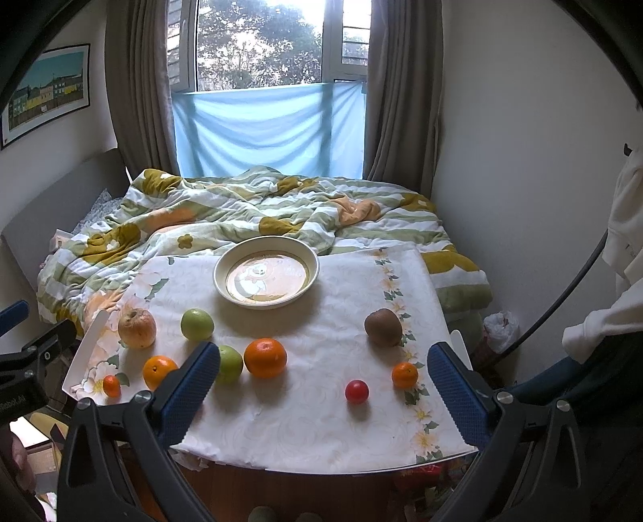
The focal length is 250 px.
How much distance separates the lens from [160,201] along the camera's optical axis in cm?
98.4

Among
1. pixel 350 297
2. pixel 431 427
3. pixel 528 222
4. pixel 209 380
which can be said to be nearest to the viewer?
pixel 209 380

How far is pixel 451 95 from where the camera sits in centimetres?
92.3

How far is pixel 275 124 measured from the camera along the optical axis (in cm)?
136.3

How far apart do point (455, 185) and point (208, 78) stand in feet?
5.395

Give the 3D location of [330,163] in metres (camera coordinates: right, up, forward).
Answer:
(0.056, 0.749, 1.552)

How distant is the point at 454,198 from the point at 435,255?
0.631 m

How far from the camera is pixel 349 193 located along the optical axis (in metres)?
1.205

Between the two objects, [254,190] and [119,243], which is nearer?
[119,243]

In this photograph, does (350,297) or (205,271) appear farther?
(205,271)

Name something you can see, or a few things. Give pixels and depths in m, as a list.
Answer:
- kiwi [383,327]: 0.349 m

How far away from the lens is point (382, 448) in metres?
0.242

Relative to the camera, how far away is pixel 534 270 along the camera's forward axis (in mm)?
587

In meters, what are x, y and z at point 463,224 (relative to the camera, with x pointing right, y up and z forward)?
(0.688, 0.244, 1.039)

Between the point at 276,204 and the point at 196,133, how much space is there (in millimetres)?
927

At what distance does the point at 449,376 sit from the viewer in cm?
8.6

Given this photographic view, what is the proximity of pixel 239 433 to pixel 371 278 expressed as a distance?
360mm

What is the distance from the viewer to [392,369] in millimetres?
332
